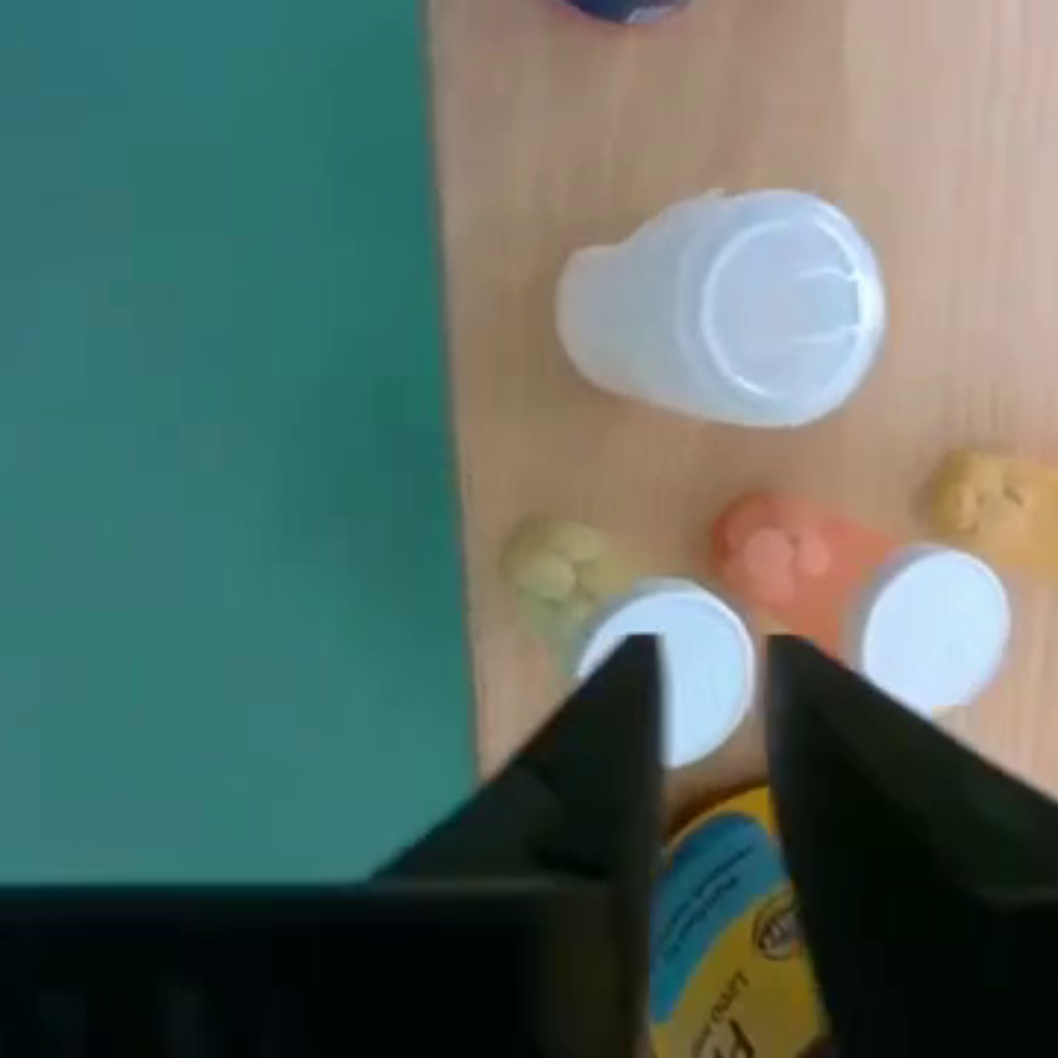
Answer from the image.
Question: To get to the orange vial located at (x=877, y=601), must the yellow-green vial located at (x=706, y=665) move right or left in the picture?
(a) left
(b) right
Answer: b

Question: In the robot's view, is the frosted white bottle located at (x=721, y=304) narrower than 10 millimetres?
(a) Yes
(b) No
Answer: b

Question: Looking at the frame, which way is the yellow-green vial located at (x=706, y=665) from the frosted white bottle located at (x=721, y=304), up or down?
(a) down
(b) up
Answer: a

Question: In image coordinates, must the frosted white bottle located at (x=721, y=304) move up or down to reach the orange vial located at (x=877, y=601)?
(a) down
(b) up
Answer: a

